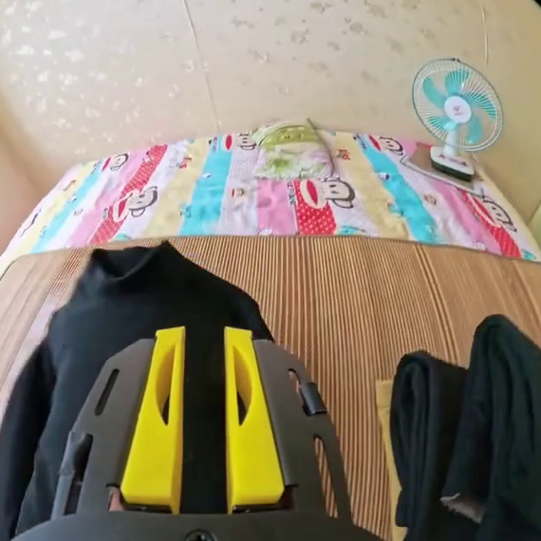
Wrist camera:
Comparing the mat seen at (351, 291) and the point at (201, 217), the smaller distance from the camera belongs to the mat seen at (351, 291).
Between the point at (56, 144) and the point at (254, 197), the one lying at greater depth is the point at (56, 144).
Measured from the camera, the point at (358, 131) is 1012 mm away.
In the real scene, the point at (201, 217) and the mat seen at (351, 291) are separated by 378 mm, point to point.
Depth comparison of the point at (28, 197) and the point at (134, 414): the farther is the point at (28, 197).
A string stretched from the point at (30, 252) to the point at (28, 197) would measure 809 mm.
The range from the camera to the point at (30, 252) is 603 mm.
